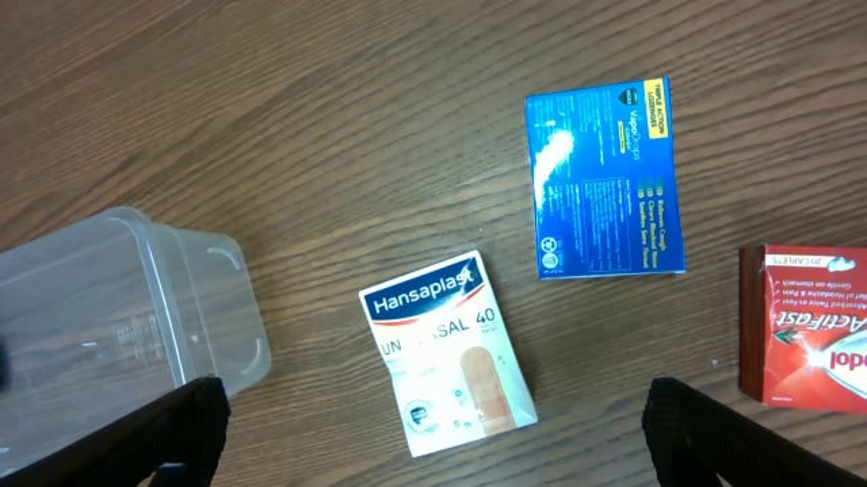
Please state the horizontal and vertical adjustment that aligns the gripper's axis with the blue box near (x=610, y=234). Right by 0.104 m, then down by 0.031 m.
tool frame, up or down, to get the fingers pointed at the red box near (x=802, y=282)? Down.
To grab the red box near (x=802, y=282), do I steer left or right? Right.
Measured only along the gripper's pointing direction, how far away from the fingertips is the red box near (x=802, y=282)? 0.130 m.
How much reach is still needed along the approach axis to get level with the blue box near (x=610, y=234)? 0.162 m.
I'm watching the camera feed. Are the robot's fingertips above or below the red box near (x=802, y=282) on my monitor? Below.
